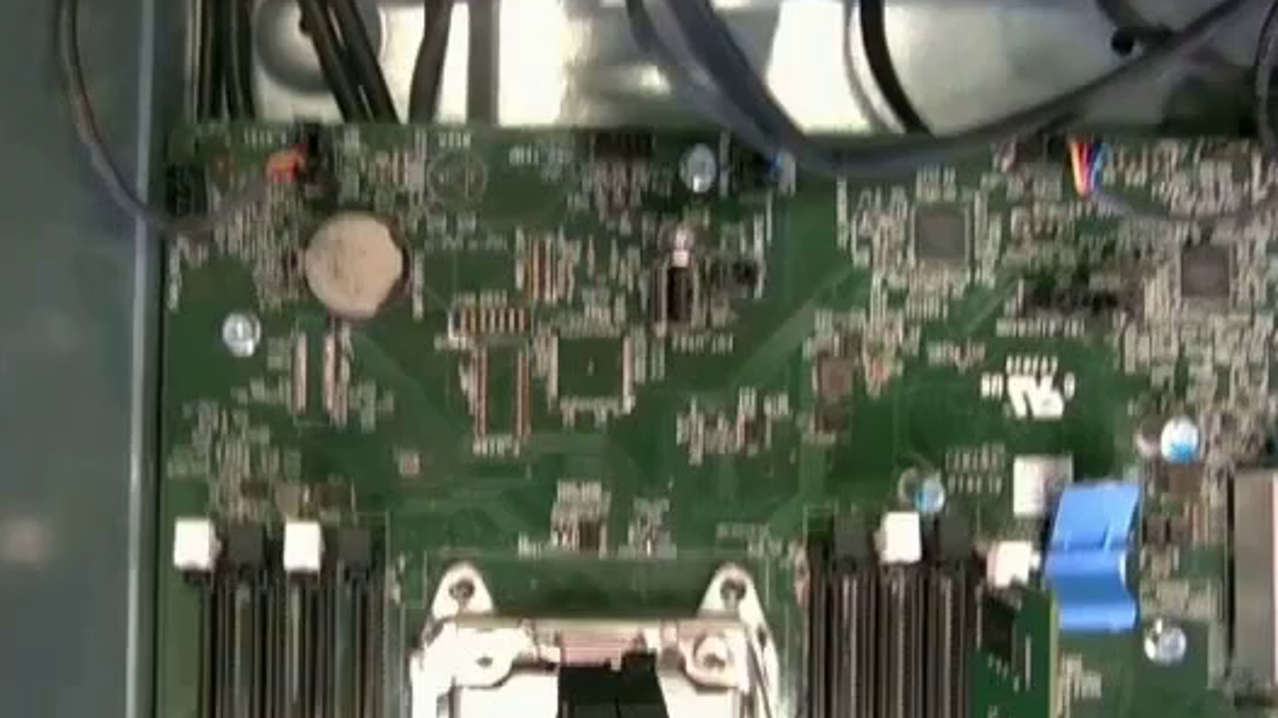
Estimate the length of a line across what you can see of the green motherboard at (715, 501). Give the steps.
True span ≈ 22.5 cm
Opposite edges: (162, 495), (1231, 508)
Span in pixels = √((1231 - 162)² + (508 - 495)²) = 1069 px
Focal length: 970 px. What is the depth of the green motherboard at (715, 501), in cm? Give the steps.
Distance = focal length · true span / span in pixels = 970 · 22.5 / 1069 = 20.4 cm
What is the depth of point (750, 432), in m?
0.201
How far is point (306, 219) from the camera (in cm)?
20.0
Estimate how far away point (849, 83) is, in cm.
21.7
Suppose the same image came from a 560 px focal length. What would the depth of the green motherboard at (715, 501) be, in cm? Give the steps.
Distance = focal length · true span / span in pixels = 560 · 22.5 / 1069 = 11.8 cm
